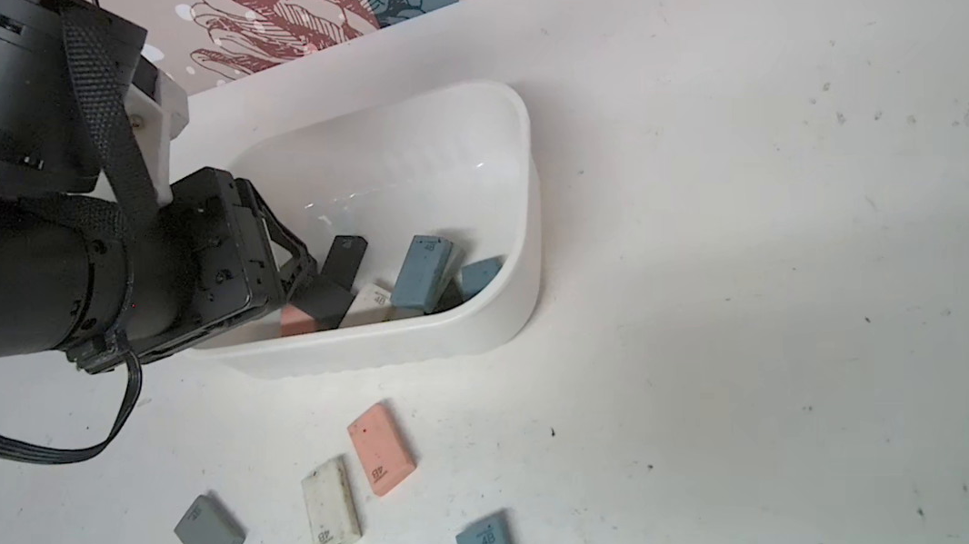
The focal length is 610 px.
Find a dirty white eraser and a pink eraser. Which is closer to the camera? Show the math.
Dirty white eraser: pixel (373, 301), depth ≈ 40.2 cm
Pink eraser: pixel (385, 459), depth ≈ 34.5 cm
Comparison: 34.5 < 40.2
Closer: pink eraser
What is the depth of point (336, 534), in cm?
33.3
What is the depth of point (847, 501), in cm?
26.0
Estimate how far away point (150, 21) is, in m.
0.646
